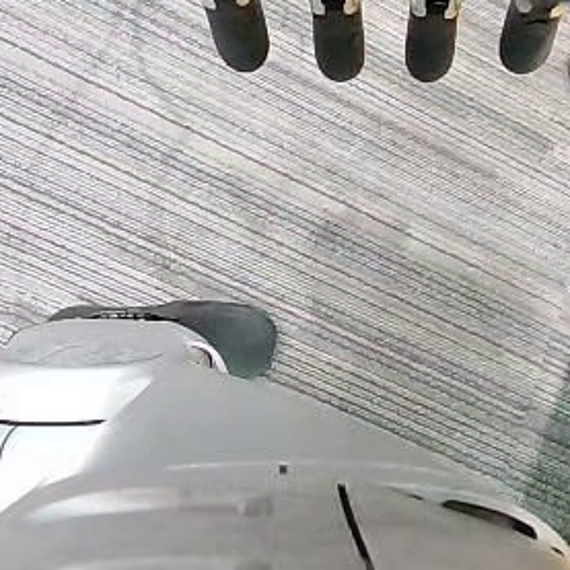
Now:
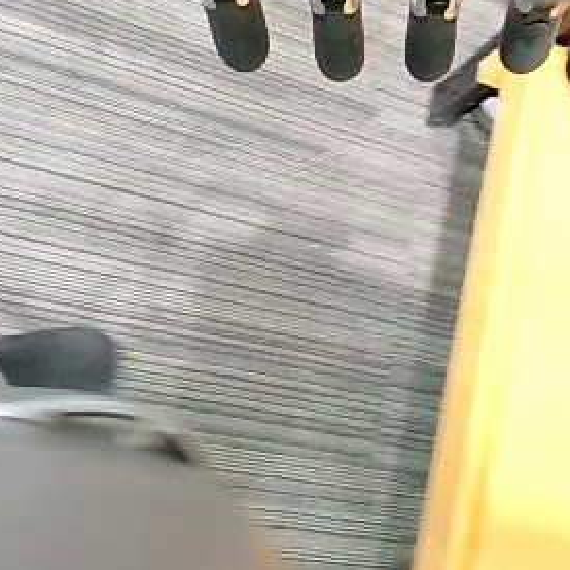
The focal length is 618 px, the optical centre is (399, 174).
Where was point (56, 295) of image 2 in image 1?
[234, 271]
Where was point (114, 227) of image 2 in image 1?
[289, 216]
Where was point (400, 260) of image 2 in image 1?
[552, 301]
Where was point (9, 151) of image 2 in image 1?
[212, 130]
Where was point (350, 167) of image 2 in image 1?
[517, 197]
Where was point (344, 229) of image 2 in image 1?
[501, 258]
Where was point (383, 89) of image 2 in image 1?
[561, 122]
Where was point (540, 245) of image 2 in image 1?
out of view
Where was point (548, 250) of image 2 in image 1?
out of view
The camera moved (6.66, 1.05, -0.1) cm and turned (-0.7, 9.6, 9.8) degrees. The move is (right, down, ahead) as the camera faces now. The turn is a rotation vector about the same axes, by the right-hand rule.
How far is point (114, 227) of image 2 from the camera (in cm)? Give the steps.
Same point in image 1: (289, 216)
Lens distortion: small
Without the rotation = (289, 216) rotated by (0.7, -9.6, -9.8) degrees = (187, 238)
Disparity in x = 187 − 114 = 73 px
Pixels from centre = 187 − 399 = -212 px
Depth = (focal length × move right − pixels from centre × move ahead) / disparity = (618 × 6.66 − (-212) × (-0.1)) / 73 = (4115.88 − 21.2) / 73 = 4094.68 / 73 = 56.1 cm
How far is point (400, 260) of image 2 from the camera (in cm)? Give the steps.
Same point in image 1: (552, 301)
Lens distortion: small
Without the rotation = (552, 301) rotated by (0.7, -9.6, -9.8) degrees = (464, 271)
Disparity in x = 464 − 400 = 64 px
Pixels from centre = 464 − 399 = 65 px
Depth = (focal length × move right − pixels from centre × move ahead) / disparity = (618 × 6.66 − 65 × (-0.1)) / 64 = (4115.88 − (-6.5)) / 64 = 4122.38 / 64 = 64.4 cm
